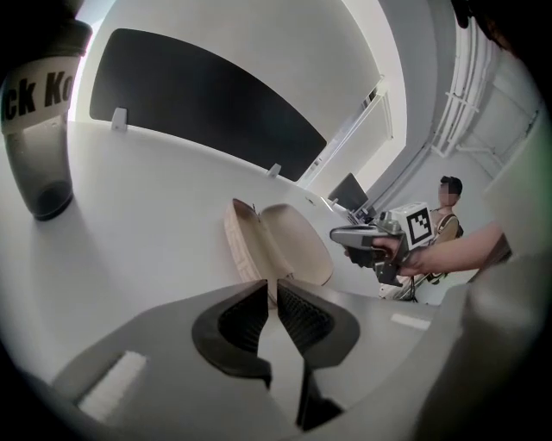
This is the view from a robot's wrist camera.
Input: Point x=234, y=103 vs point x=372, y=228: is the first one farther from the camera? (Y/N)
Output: Y
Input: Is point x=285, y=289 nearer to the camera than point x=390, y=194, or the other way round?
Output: point x=285, y=289
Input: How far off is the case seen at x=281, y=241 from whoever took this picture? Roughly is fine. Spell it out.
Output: two hundred eighteen millimetres
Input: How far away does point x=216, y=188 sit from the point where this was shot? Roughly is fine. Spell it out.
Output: two hundred fifty-two millimetres
